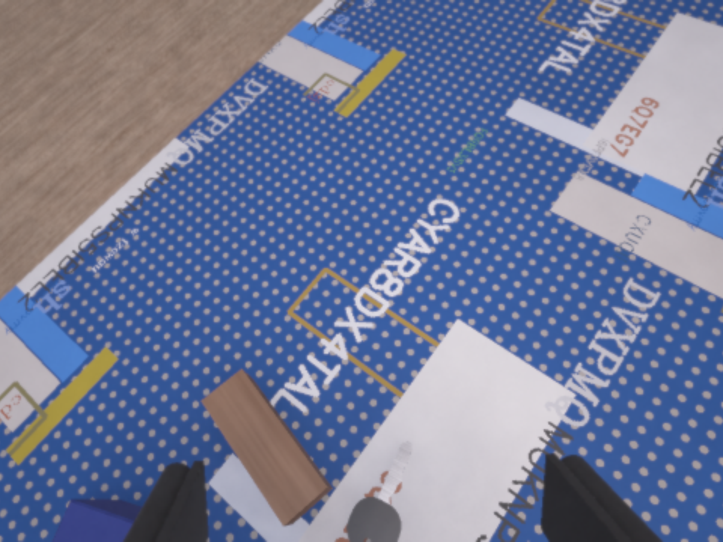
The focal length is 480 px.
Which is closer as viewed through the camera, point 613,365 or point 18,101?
point 613,365

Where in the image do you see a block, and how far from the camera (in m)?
(267, 447), 0.242 m

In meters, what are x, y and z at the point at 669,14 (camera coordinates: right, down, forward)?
(0.239, -0.200, 0.389)

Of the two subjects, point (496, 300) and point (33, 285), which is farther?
point (33, 285)

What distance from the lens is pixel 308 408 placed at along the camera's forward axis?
0.273 m

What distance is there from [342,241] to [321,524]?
0.167 meters

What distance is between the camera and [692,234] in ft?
1.004

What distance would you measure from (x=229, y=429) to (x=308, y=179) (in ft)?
0.587

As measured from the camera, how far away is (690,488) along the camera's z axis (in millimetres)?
246

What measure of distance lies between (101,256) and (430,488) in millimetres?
260

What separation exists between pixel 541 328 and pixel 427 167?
0.133 m

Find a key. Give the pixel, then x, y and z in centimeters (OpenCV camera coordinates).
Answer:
(378, 511), at (0.9, 12.2, 24.5)

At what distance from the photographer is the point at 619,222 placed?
0.313 m

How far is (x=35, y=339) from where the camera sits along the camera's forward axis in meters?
0.301

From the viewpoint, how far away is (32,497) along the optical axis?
25.9 cm

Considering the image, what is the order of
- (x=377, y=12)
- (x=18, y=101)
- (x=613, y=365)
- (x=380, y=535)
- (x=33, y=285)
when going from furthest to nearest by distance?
(x=18, y=101) > (x=377, y=12) > (x=33, y=285) > (x=613, y=365) > (x=380, y=535)

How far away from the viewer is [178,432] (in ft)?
0.888

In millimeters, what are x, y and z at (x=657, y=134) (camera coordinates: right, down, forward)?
(201, -93, 340)

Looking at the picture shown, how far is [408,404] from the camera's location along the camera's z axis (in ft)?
0.889
